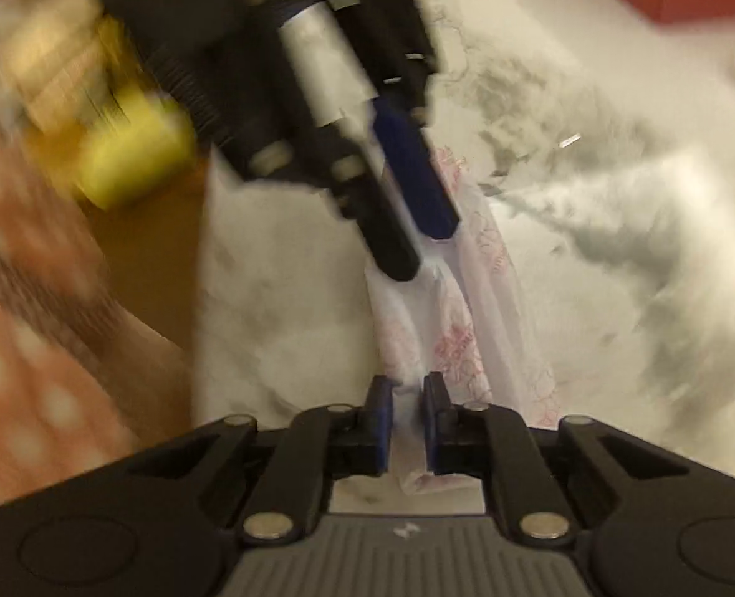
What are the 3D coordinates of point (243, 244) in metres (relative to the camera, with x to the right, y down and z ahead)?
(-0.066, -0.028, 0.241)

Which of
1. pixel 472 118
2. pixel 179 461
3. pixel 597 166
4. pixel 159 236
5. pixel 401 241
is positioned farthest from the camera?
pixel 159 236

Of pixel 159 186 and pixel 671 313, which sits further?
pixel 159 186

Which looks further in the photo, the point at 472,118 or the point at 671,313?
the point at 472,118

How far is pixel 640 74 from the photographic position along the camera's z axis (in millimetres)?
233

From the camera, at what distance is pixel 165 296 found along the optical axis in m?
1.20

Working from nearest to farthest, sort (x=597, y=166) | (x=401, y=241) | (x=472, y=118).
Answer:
(x=401, y=241) < (x=597, y=166) < (x=472, y=118)

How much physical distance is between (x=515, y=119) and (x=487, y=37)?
9.5cm

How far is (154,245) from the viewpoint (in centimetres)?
130.5

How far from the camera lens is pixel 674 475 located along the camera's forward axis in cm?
6.2

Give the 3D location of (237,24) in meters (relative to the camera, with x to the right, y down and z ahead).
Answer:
(-0.038, -0.075, 0.109)

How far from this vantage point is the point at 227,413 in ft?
0.65

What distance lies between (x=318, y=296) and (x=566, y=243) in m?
0.12

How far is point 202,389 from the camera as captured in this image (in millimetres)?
207

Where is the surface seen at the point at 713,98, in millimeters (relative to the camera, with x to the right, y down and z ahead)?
(215, -127, 212)

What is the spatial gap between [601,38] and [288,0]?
0.25 metres

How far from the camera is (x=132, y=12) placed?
92 mm

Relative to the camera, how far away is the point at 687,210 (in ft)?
0.60

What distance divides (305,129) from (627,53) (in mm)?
254

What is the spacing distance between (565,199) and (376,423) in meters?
0.16

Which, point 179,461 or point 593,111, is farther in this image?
point 593,111

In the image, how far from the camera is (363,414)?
10.6 cm

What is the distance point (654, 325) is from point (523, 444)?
124 mm
